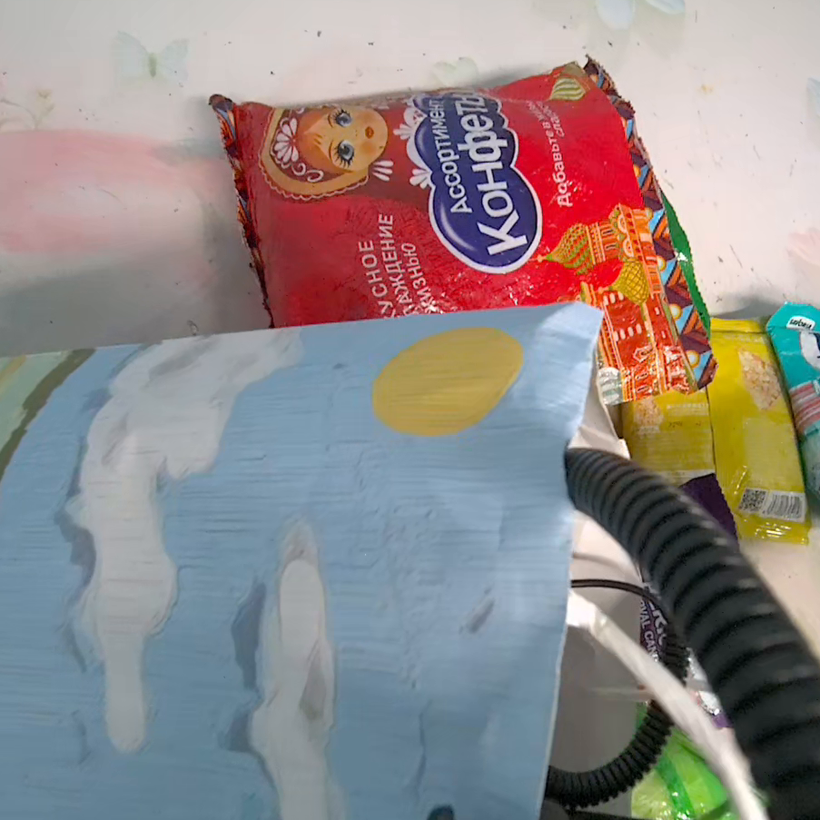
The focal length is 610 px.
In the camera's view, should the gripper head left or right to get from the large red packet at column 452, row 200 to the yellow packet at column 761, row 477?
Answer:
Right
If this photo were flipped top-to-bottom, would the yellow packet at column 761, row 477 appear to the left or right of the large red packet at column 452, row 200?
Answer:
Right
